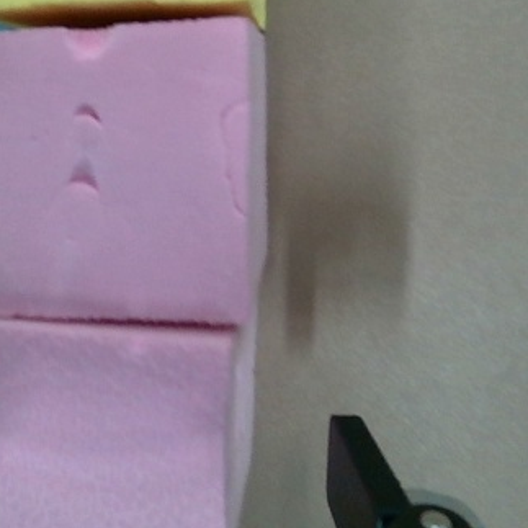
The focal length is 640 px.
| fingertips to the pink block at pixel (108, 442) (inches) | 1.3 |
